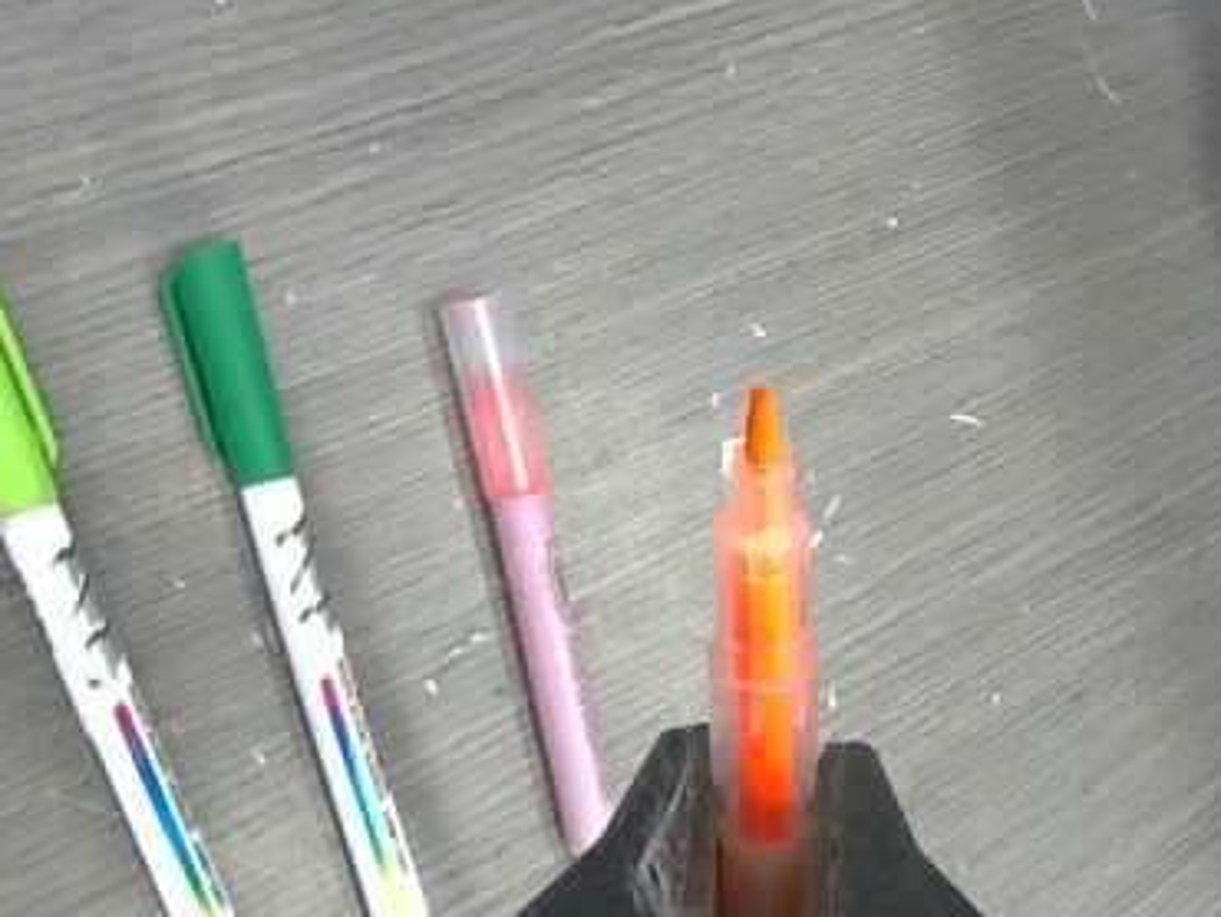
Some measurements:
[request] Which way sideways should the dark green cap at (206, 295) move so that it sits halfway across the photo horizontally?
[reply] right
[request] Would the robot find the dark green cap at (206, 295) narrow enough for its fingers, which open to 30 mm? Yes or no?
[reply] yes
